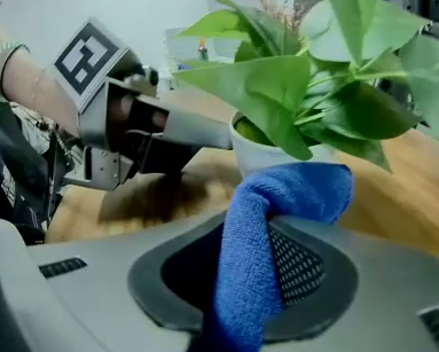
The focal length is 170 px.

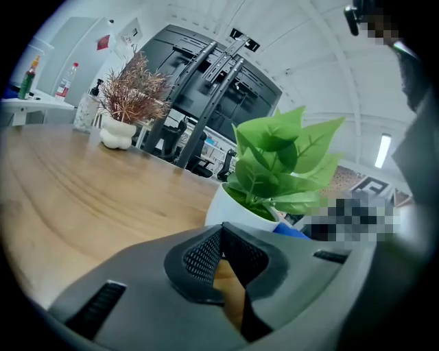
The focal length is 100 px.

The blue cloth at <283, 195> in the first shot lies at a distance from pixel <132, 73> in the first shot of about 0.184m.
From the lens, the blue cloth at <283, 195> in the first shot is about 0.102m away.
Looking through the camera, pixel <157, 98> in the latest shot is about 0.228m away.
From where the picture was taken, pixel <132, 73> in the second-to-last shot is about 0.155m away.
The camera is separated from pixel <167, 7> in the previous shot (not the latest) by 1.203m.
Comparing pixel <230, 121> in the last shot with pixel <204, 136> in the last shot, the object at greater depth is pixel <204, 136> in the last shot.
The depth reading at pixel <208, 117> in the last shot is 0.514m.
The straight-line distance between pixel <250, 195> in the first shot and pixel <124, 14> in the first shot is 2.132m.
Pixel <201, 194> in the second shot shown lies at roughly 0.287m from the camera.
